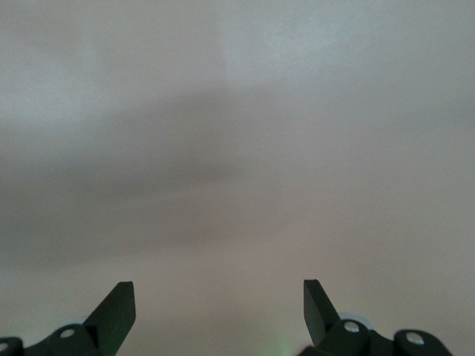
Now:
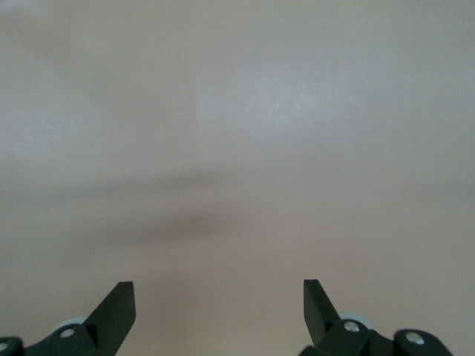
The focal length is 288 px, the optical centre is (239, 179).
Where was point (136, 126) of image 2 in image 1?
[165, 121]
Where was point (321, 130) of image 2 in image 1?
[382, 105]
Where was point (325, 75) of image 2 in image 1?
[388, 36]
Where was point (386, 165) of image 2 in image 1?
[458, 140]
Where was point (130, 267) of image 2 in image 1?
[178, 264]
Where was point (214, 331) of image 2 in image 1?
[268, 315]
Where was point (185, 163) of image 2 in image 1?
[225, 157]
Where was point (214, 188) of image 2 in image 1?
[259, 180]
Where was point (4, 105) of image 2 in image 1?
[19, 112]
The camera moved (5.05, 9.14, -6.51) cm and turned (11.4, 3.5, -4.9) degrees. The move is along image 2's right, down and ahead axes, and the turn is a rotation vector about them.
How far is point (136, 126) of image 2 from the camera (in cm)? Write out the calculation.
In image 1: (165, 121)
Lens distortion: small
Corrected for the turn = (165, 121) rotated by (-11.4, -3.5, 4.9) degrees = (151, 172)
Disparity in y = 172 − 126 = 46 px
Pixels from centre = 172 − 179 = -7 px
Depth = (focal length × move down − pixels from centre × move ahead) ÷ disparity = (288 × 9.14 − (-7) × (-6.51)) ÷ 46 = (2632.32 − 45.57) ÷ 46 = 2586.75 ÷ 46 = 56.2 cm
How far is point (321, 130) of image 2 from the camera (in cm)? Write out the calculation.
In image 1: (382, 105)
Lens distortion: small
Corrected for the turn = (382, 105) rotated by (-11.4, -3.5, 4.9) degrees = (360, 176)
Disparity in y = 176 − 130 = 46 px
Pixels from centre = 176 − 179 = -3 px
Depth = (focal length × move down − pixels from centre × move ahead) ÷ disparity = (288 × 9.14 − (-3) × (-6.51)) ÷ 46 = (2632.32 − 19.53) ÷ 46 = 2612.79 ÷ 46 = 56.8 cm
